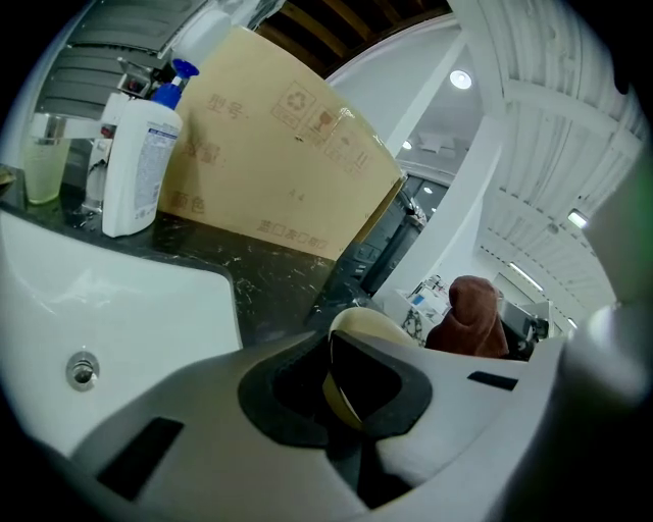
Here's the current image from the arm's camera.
Prompt: Report the depth value at point <401, 195>. Use inches. Just the number.
Response: 35.2

Prompt: Work out how much farther point <448, 202> lies from the camera than point <308, 172> does. Use inches. Just the number.
Response: 29.2

Prompt: Tell me how far into the scene point <306, 148> sits, measured from the camera. Use inches. Just the number.
Response: 9.8

Prompt: Using depth, how far is point <451, 144> from point <308, 172> in inches? Just the number.
Response: 219.3

Prompt: what depth is point <443, 180> at
Use inches. Just the number.
Response: 148.8

Prompt: How far from the camera would you say point <451, 144> is in inches? Just the number.
Response: 122.5

Prompt: Estimate how far from the lens point <402, 271> is. Use inches. Just the number.
Response: 48.4

